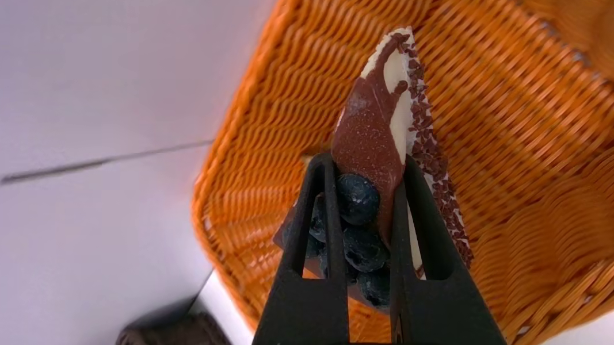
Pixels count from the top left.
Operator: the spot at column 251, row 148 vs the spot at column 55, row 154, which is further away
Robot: spot at column 251, row 148
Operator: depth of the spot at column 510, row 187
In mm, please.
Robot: 207
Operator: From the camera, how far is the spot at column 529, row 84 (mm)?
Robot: 190
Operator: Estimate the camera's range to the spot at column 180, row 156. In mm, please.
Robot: 257
